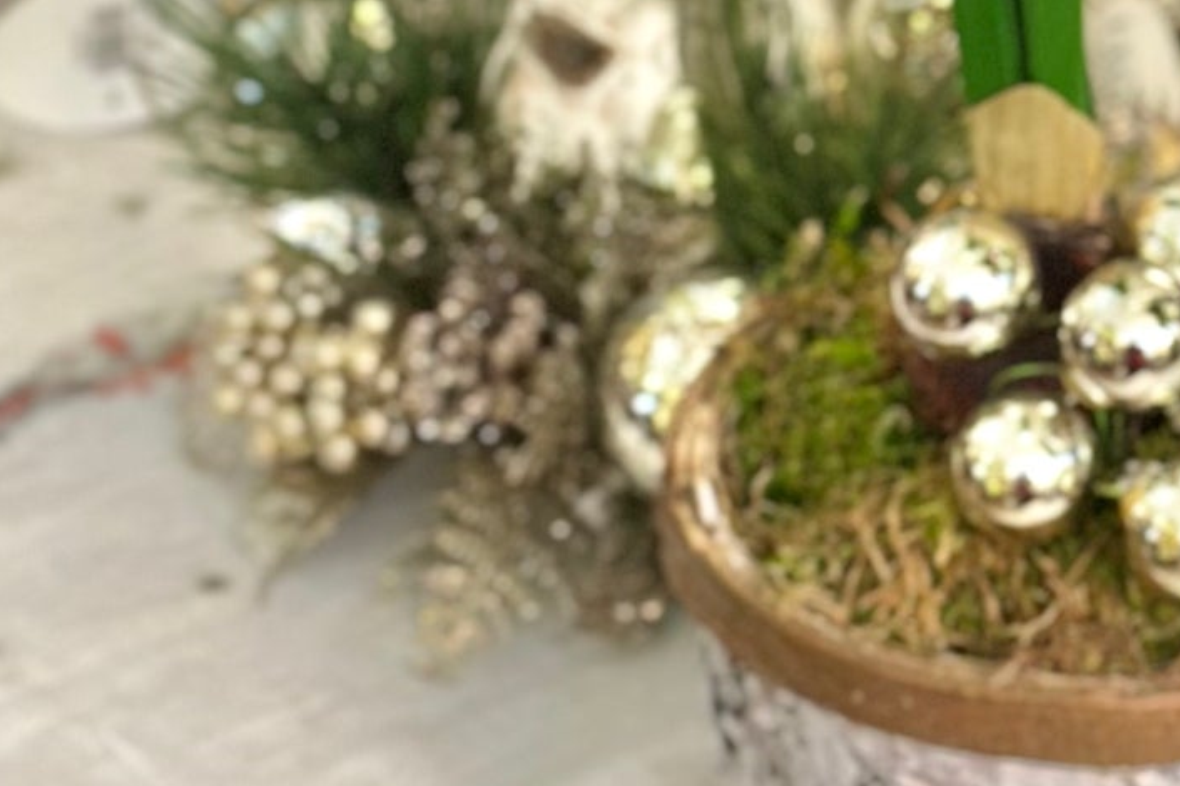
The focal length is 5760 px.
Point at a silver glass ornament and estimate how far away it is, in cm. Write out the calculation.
Pixel: (662, 368)
Edges: (617, 464), (707, 275)
Size in pixels = sqrt((707 - 617)^2 + (464 - 275)^2) = 209 px
Actual size ≈ 3.8 cm
Distance from the camera = focal length * actual size / size in pixels = 5760 * 3.8 / 209 = 104.7 cm
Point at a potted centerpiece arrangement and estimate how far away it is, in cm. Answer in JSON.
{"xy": [1052, 323], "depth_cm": 95.3}
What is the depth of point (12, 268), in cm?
118.2
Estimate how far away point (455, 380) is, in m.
1.08
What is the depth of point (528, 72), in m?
1.10
